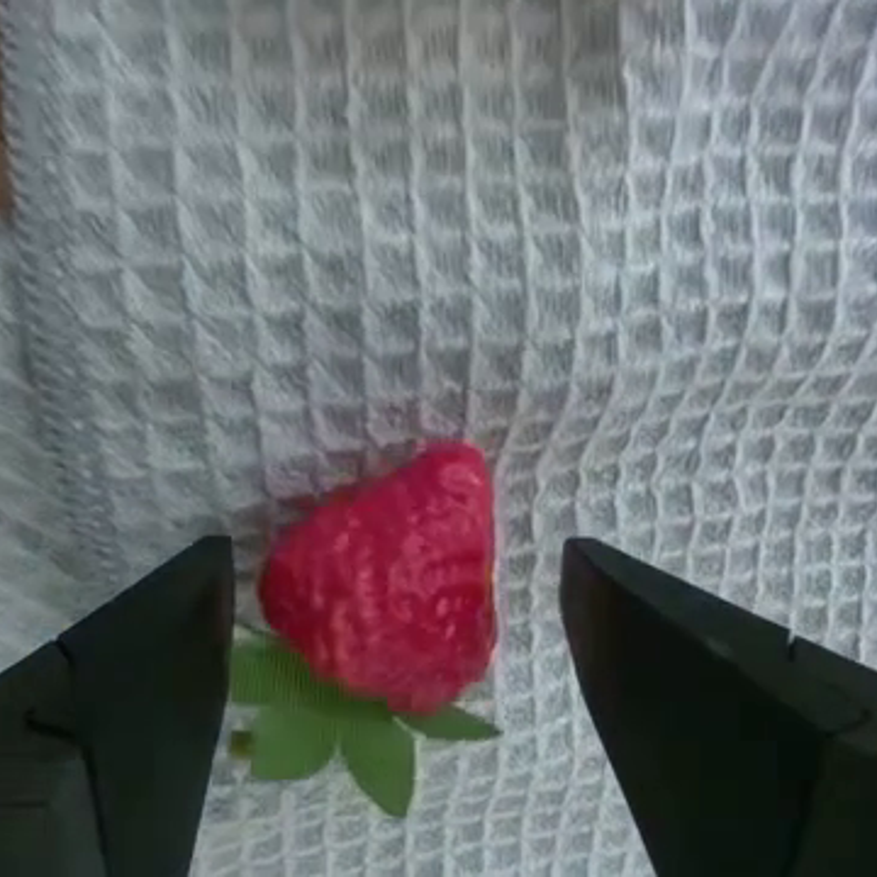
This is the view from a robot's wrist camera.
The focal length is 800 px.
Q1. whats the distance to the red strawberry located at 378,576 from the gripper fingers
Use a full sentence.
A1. The red strawberry located at 378,576 is located 0.7 centimeters from the end effector's fingertips.

